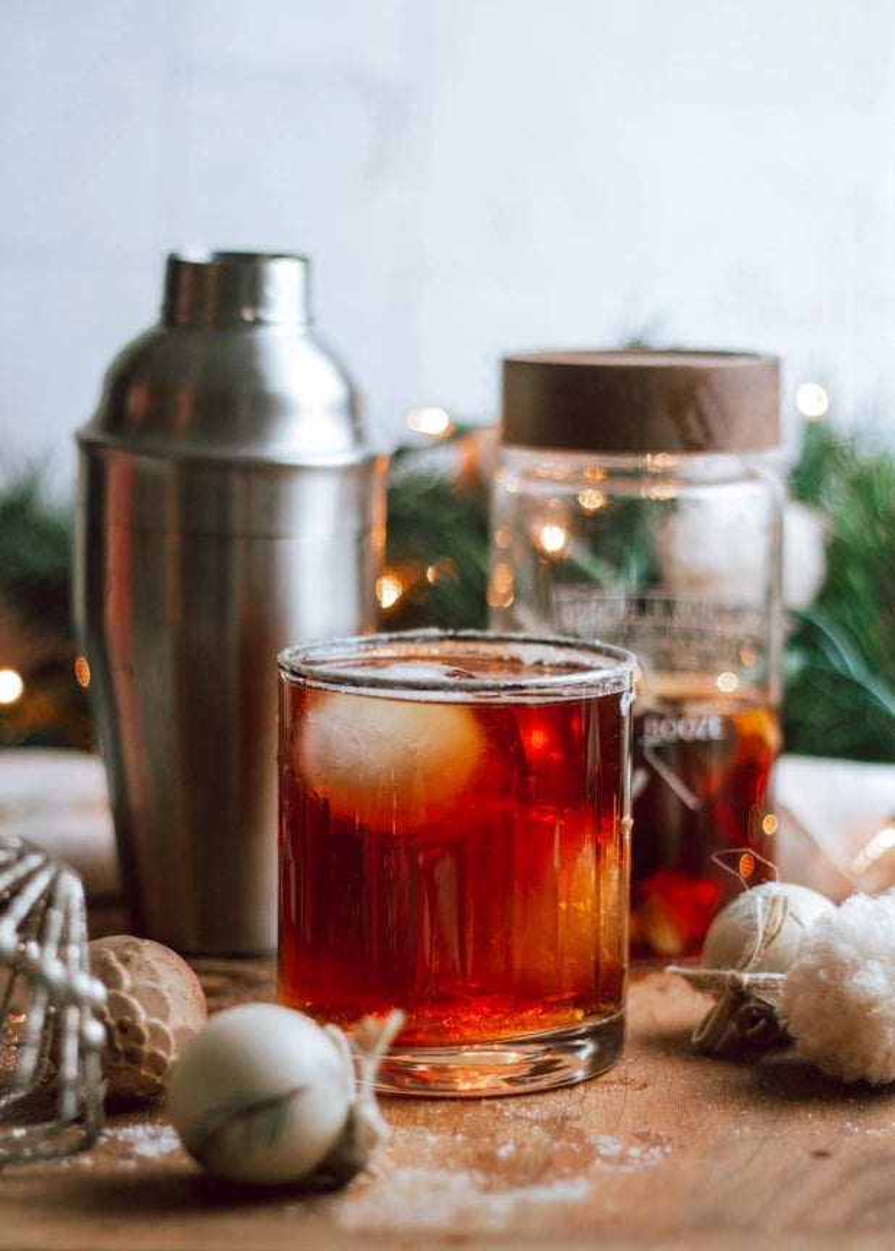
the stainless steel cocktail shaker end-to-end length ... 0.192 meters
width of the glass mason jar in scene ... 0.083 meters
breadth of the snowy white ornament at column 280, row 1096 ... 0.044 meters
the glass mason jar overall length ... 0.172 meters
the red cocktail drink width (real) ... 0.084 meters
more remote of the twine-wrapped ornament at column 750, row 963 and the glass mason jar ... the glass mason jar
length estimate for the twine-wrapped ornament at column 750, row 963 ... 0.046 meters
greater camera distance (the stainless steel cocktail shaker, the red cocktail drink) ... the stainless steel cocktail shaker
